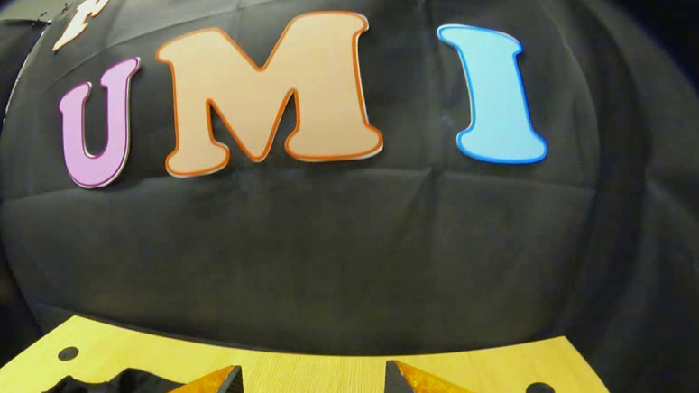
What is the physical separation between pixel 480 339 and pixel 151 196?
66.6 centimetres

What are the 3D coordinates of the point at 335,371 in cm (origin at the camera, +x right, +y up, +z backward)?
(-1.3, -30.0, -38.2)

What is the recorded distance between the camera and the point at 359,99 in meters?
0.438

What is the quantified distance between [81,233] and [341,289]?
1.901 feet

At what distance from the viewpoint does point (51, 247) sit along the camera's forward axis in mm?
458

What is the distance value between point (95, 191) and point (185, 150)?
0.811 ft

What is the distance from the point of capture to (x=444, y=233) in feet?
1.460

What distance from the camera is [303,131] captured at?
1.452 feet

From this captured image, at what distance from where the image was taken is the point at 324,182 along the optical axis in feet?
1.464

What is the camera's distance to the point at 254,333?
0.464 m

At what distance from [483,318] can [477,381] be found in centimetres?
13.2

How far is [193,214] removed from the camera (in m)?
0.453

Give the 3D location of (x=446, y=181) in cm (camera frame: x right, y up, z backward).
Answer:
(14.6, 3.2, -44.1)

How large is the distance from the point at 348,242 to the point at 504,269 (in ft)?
0.888

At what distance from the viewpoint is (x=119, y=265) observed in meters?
0.458

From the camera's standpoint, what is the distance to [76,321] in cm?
44.0

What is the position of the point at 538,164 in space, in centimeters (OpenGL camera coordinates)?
(31.9, 8.5, -43.3)

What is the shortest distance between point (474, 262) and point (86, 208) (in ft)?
2.501
